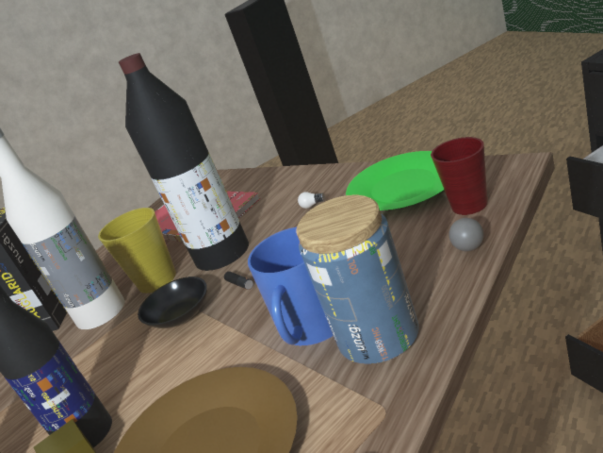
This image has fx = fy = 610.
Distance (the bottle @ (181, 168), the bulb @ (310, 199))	220 mm
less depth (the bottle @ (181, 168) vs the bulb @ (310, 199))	the bottle
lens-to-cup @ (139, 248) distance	846 mm
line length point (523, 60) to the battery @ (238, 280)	3441 mm
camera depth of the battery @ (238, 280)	811 mm
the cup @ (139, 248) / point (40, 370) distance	278 mm
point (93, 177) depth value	3265 mm
